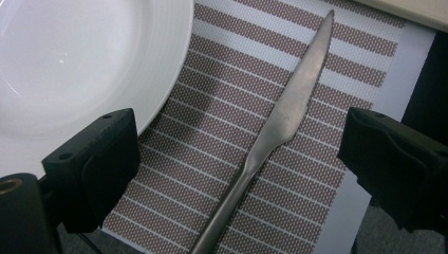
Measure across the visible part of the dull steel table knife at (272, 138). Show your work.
True size ≈ 1.7 cm
Edges: (260, 131), (282, 144)
Size in the image = √((282 − 260)² + (144 − 131)²) = 26 px
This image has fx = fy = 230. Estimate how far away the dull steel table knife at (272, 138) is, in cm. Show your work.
Distance from the camera = focal length × true size ÷ size in the image = 230 × 1.7 ÷ 26 = 15.0 cm
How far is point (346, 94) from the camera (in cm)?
15.9
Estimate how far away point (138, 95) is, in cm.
14.8
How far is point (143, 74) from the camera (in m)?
0.152
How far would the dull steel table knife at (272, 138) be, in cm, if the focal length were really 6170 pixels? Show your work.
Distance from the camera = focal length × true size ÷ size in the image = 6170 × 1.7 ÷ 26 = 403.4 cm
